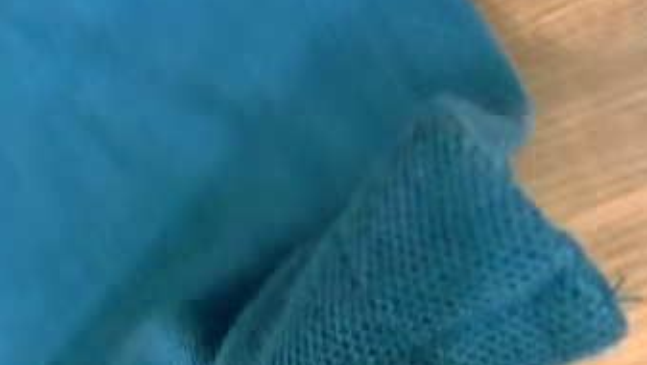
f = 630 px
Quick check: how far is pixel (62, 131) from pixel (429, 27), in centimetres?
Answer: 9.9 centimetres
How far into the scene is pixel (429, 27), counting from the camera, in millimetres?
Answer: 136 millimetres
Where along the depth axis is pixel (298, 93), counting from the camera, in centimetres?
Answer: 14.8 centimetres
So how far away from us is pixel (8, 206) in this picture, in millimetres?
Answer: 174 millimetres
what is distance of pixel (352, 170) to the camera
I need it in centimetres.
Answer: 14.7 centimetres
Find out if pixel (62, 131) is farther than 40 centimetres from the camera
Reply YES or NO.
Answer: NO
